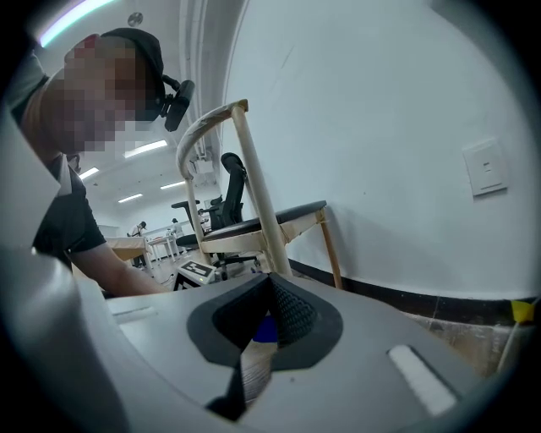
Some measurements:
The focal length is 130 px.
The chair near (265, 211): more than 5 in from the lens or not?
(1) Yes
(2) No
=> (1)
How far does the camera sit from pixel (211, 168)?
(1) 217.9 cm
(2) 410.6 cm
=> (2)
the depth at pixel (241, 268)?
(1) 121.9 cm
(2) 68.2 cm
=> (1)
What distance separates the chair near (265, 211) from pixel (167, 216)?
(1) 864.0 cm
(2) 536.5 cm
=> (2)
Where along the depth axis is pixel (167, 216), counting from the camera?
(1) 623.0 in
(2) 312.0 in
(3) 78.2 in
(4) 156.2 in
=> (4)
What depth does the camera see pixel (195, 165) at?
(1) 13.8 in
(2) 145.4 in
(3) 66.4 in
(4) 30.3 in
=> (2)
